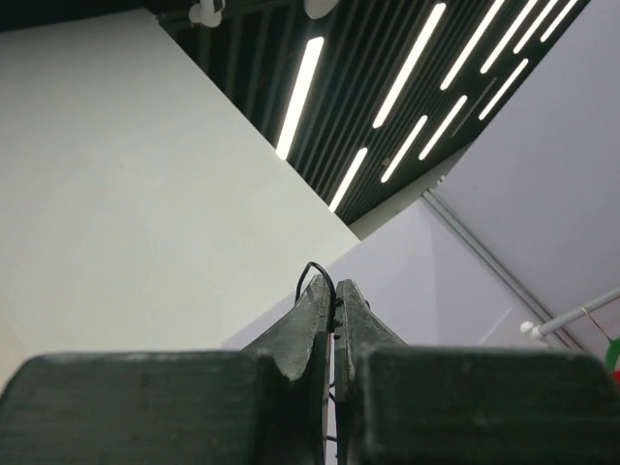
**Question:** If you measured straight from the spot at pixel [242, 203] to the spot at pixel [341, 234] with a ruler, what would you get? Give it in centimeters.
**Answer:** distance from the spot at pixel [242, 203] to the spot at pixel [341, 234] is roughly 25.4 centimeters

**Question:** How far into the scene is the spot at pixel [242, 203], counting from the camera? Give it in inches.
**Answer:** The spot at pixel [242, 203] is at a depth of 40.2 inches.

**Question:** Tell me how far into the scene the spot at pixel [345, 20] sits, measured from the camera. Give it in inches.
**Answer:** The range from the camera to the spot at pixel [345, 20] is 91.8 inches.

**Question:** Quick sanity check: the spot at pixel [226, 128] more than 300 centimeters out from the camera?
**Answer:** no

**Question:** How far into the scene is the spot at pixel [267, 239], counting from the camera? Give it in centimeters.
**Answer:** The z-distance from the camera to the spot at pixel [267, 239] is 98.4 centimeters.

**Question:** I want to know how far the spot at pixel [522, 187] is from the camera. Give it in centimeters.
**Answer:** Looking through the camera, the spot at pixel [522, 187] is about 89.6 centimeters away.

